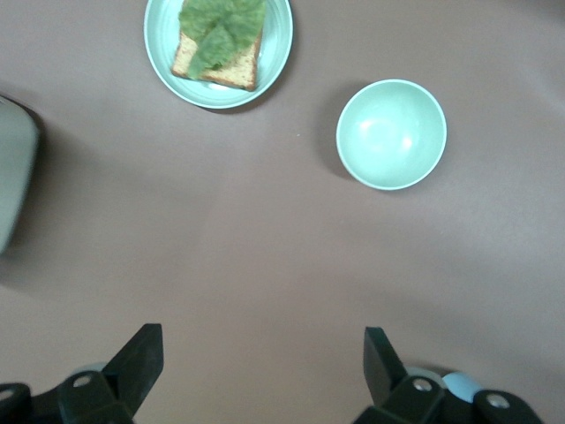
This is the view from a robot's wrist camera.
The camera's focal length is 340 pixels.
- farther from lens, the surface at (174,25) or the surface at (58,350): surface at (58,350)
- line length the surface at (288,318) to the surface at (174,25) (cm): 45.5
- the surface at (503,244) range from camera (cm): 48.8
- camera-to-surface at (432,194) distance (cm): 48.5
